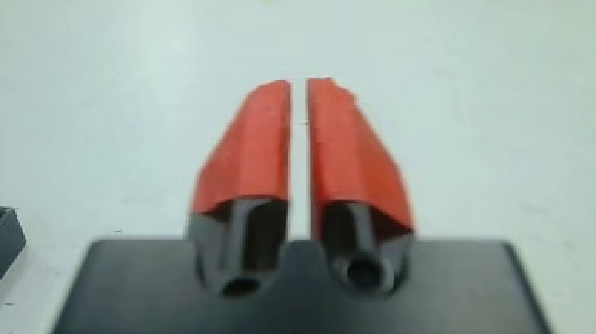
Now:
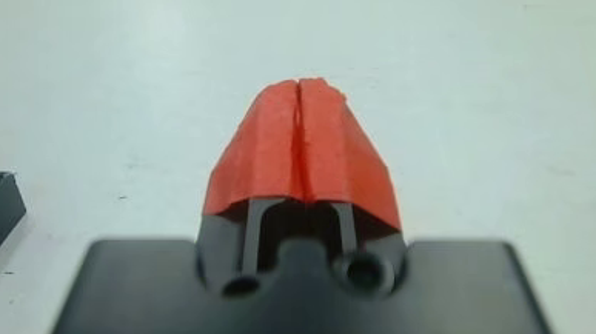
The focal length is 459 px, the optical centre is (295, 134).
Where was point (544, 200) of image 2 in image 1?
[520, 241]
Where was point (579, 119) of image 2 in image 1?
[560, 158]
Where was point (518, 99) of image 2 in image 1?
[502, 137]
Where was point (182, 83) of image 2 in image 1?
[180, 117]
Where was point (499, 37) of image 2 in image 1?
[488, 73]
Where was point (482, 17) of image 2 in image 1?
[473, 52]
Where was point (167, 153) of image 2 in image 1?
[162, 188]
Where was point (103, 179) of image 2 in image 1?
[101, 213]
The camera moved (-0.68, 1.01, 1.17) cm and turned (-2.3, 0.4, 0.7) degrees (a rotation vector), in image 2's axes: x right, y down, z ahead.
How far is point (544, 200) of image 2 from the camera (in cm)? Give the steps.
In image 1: (520, 241)
Lens distortion: small
Corrected for the turn = (520, 241) rotated by (2.3, -0.4, -0.7) degrees = (515, 219)
Parallax in x = 515 − 544 = -29 px
Pixels from centre = 515 − 295 = 220 px
Depth = (focal length × move right − pixels from centre × move ahead) ÷ parallax = (459 × (-0.68) − 220 × 1.17) ÷ (-29) = (-312.12 − 257.4) ÷ (-29) = -569.52 ÷ (-29) = 19.6 cm
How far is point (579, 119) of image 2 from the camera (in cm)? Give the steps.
In image 1: (560, 158)
Lens distortion: small
Corrected for the turn = (560, 158) rotated by (2.3, -0.4, -0.7) degrees = (556, 136)
Parallax in x = 556 − 579 = -23 px
Pixels from centre = 556 − 295 = 261 px
Depth = (focal length × move right − pixels from centre × move ahead) ÷ parallax = (459 × (-0.68) − 261 × 1.17) ÷ (-23) = (-312.12 − 305.37) ÷ (-23) = -617.49 ÷ (-23) = 26.8 cm
